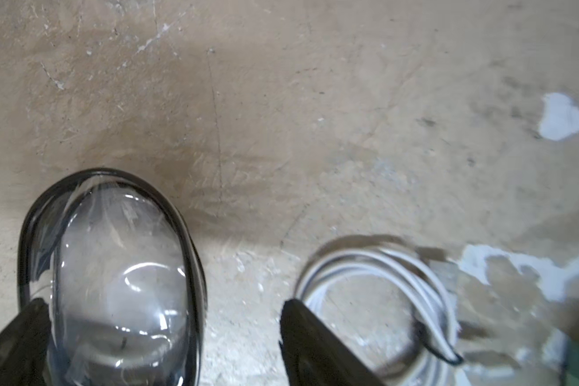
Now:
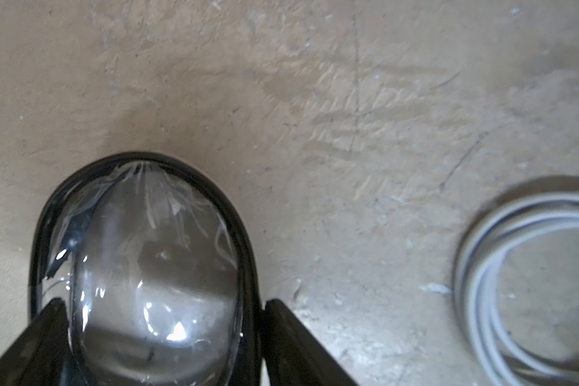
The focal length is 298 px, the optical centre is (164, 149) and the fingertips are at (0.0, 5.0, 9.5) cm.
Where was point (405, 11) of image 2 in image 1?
[250, 117]
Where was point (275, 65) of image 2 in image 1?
[162, 153]
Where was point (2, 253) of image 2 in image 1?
out of view
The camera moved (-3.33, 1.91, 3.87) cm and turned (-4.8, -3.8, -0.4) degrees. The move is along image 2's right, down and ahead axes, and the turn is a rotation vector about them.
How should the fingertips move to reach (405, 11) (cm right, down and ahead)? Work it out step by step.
In image 1: (250, 117)
Lens distortion: small
Without the rotation = (250, 117) rotated by (4.8, 3.8, 0.4) degrees = (273, 91)
Disparity in x = 273 - 405 = -132 px
Pixels from centre = 273 - 164 = 109 px
Depth = (focal length * move right - pixels from centre * move ahead) / disparity = (298 * (-3.33) - 109 * 3.87) / (-132) = (-992.34 - 421.83) / (-132) = -1414.17 / (-132) = 10.7 cm
Right of the camera ~ 8.7 cm
Down from the camera ~ -4.6 cm
From the fingertips = (right, down, depth) - fingertips = (8.7, -4.6, 10.7) - (0.0, 5.0, 9.5) = (8.7, -9.6, 1.2) cm
Between the fingers? no
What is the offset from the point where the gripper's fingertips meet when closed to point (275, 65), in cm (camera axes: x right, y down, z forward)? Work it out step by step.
In image 1: (162, 153)
Lens distortion: small
Without the rotation = (162, 153) rotated by (4.8, 3.8, 0.4) degrees = (182, 128)
Disparity in x = 182 - 275 = -93 px
Pixels from centre = 182 - 164 = 18 px
Depth = (focal length * move right - pixels from centre * move ahead) / disparity = (298 * (-3.33) - 18 * 3.87) / (-93) = (-992.34 - 69.66) / (-93) = -1062 / (-93) = 11.4 cm
Right of the camera ~ 4.2 cm
Down from the camera ~ -3.0 cm
From the fingertips = (right, down, depth) - fingertips = (4.2, -3.0, 11.4) - (0.0, 5.0, 9.5) = (4.2, -8.0, 1.9) cm
Between the fingers? no
